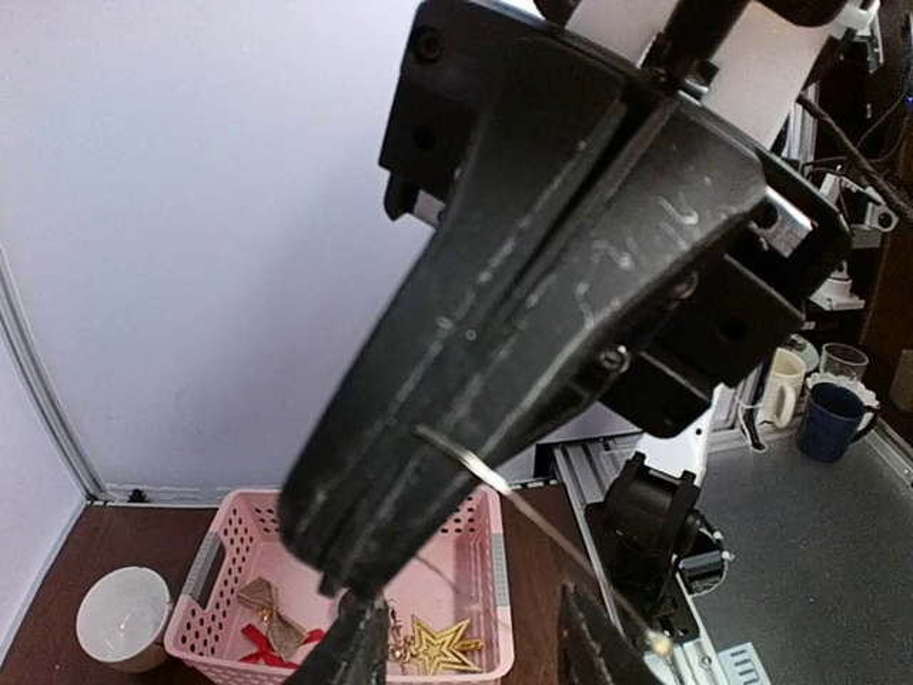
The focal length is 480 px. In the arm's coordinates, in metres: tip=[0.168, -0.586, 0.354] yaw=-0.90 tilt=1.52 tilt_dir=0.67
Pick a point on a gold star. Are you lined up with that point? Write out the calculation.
Gold star: at (438, 650)
Where the gripper would land, going straight down: (474, 606)
Gap right in the image ≈ -0.056 m
Gap up in the image ≈ 0.162 m (measured parallel to the ground, though from here the point appears below the landing spot)
Image right, in the arm's axes = (cos(yaw), sin(yaw)) = (cos(-0.90), sin(-0.90)) = (0.622, -0.783)
Image up, in the arm's axes = (-sin(yaw), cos(yaw)) = (0.783, 0.622)
Move = gap right × image right + gap up × image up = -0.056 × (0.622, -0.783) + 0.162 × (0.783, 0.622) = (0.092, 0.145) m
New position = tip + move = (0.168, -0.586) + (0.092, 0.145) = (0.260, -0.441) m
Length of the move = √(0.092² + 0.145²) = 0.172 m
Lined up (within 0.02 m)? 0.172 ≥ 0.02, so no
